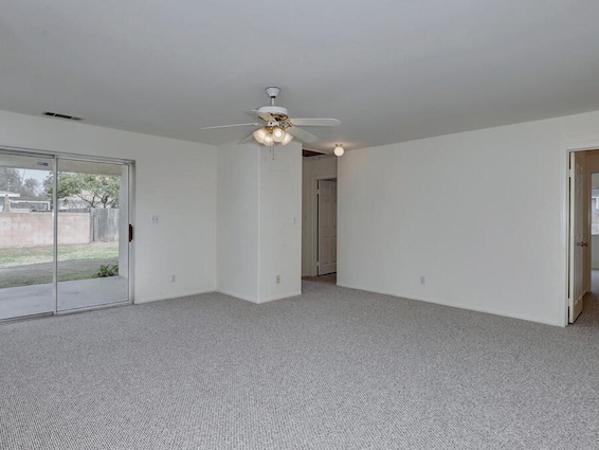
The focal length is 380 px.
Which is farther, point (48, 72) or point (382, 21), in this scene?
point (48, 72)

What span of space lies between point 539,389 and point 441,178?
125 inches

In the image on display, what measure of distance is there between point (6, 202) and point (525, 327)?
6116mm

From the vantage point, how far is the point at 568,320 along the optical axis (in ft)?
14.0

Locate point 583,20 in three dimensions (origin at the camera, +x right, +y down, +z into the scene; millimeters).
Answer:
(1652, -1187, 2104)

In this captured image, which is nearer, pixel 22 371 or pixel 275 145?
pixel 22 371

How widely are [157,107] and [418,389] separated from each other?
142 inches

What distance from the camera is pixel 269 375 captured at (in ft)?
9.82

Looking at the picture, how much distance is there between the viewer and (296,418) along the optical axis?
93.0 inches

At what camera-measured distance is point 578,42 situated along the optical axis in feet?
7.80

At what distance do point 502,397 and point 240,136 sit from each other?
425 cm

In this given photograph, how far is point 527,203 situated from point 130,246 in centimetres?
524

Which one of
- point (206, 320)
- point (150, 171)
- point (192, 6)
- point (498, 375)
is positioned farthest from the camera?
point (150, 171)

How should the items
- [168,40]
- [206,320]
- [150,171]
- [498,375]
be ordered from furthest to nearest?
[150,171] → [206,320] → [498,375] → [168,40]

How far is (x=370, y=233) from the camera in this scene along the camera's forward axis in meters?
6.15

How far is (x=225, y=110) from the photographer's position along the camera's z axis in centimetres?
401

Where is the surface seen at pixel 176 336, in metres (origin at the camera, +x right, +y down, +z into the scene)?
(-1.26, 1.14, 3.95)

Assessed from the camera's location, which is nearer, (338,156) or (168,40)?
(168,40)

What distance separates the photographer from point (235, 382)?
287 cm

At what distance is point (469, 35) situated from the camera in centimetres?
231

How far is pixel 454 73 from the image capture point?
2.92 m

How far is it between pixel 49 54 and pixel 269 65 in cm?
156

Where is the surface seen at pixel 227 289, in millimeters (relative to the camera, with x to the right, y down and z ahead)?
(-1136, 1014, 6012)
